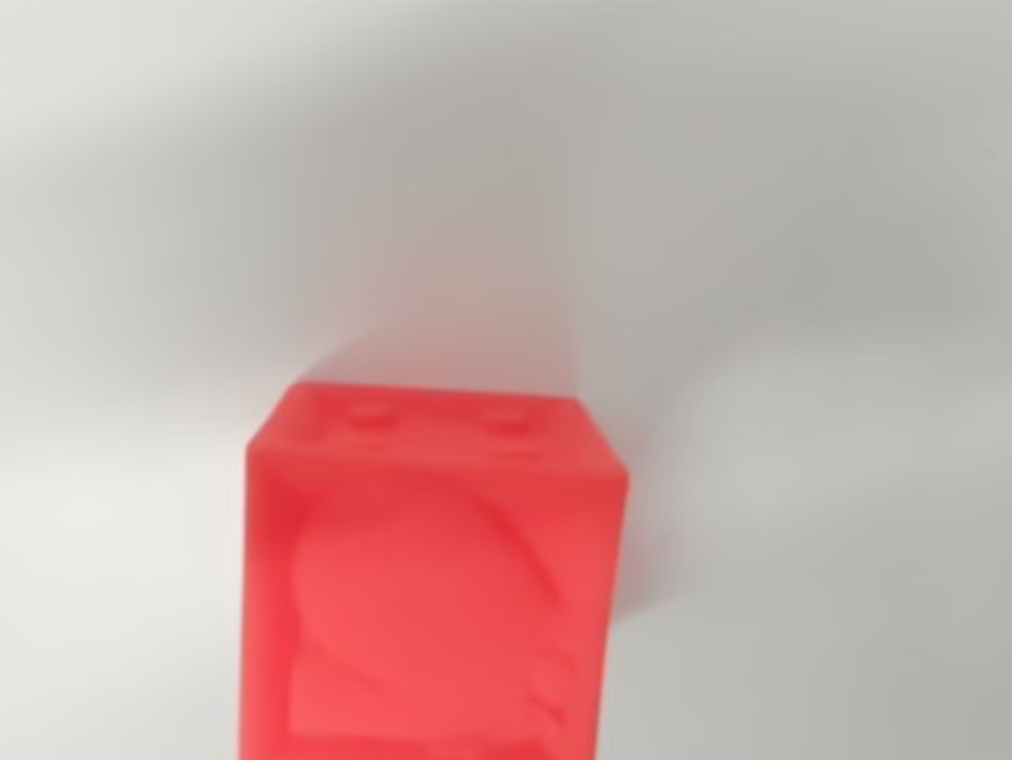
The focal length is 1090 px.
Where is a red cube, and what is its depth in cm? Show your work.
Pixel: (436, 528)
Endpoints: (247, 578), (610, 600)
Size in pixels = √((610 − 247)² + (600 − 578)²) = 364 px
Physical size ≈ 5.3 cm
Distance from the camera = focal length × physical size ÷ size in pixels = 1090 × 5.3 ÷ 364 = 15.9 cm
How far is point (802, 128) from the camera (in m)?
0.19
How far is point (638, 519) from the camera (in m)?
0.21
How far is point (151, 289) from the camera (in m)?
0.20
